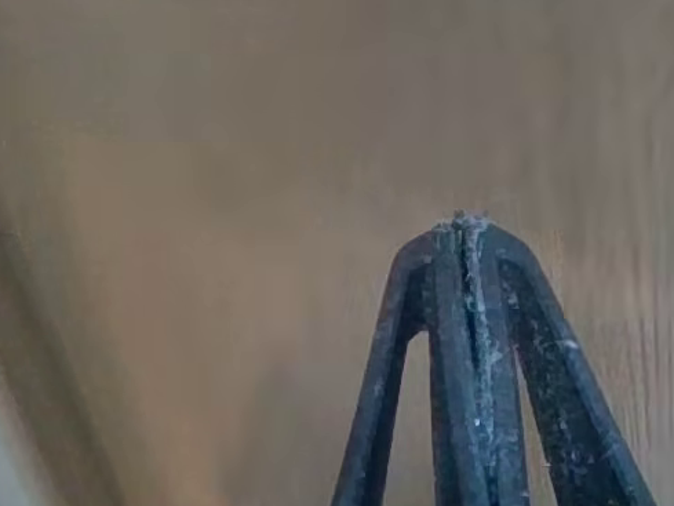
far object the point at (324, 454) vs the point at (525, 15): The point at (324, 454).
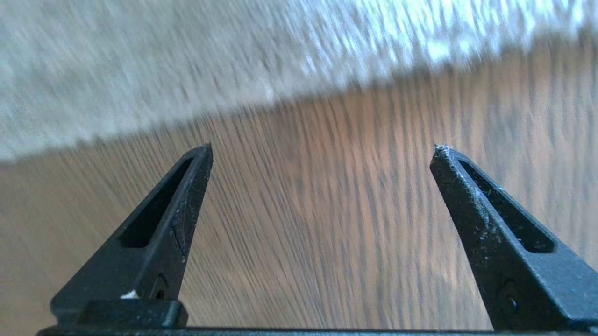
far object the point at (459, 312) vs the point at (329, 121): The point at (459, 312).
